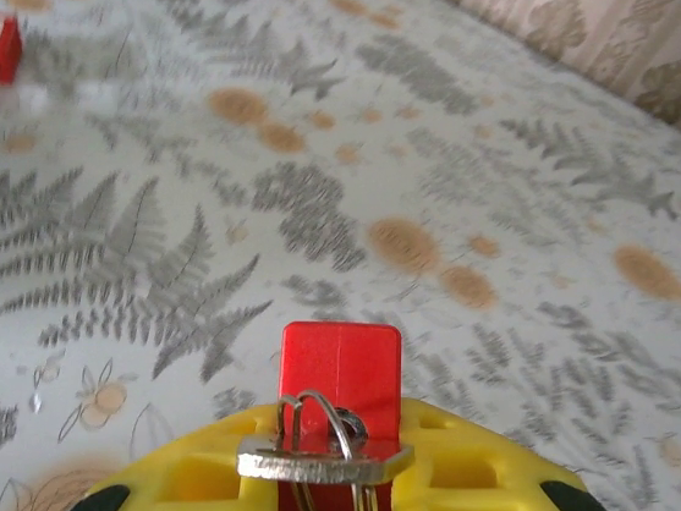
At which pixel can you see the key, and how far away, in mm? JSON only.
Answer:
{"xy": [323, 459], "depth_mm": 59}

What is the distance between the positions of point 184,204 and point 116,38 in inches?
6.79

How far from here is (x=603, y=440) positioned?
0.223m

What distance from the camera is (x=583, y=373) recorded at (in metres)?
0.246

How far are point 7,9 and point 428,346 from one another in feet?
1.175

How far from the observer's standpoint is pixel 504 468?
2.65 inches

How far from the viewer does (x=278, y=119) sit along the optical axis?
1.045 feet

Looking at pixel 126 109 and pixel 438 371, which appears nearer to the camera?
pixel 438 371

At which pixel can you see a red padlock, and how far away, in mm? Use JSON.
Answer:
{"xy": [341, 364], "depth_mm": 79}

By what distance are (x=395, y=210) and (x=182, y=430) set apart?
0.173 meters

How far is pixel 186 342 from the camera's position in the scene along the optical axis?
0.645ft

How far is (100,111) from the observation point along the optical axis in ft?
0.901

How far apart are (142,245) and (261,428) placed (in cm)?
16.5

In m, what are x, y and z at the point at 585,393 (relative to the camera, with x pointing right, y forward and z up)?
(0.120, 0.238, -0.068)

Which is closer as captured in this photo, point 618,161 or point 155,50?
point 155,50

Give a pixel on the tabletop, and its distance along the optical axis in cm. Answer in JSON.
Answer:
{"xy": [482, 175], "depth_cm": 34.0}

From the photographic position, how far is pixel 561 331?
0.856 feet

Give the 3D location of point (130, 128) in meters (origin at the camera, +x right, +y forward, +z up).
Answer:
(-0.122, 0.272, 0.074)

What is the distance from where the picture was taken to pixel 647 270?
0.320 metres

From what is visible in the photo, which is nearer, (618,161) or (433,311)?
(433,311)
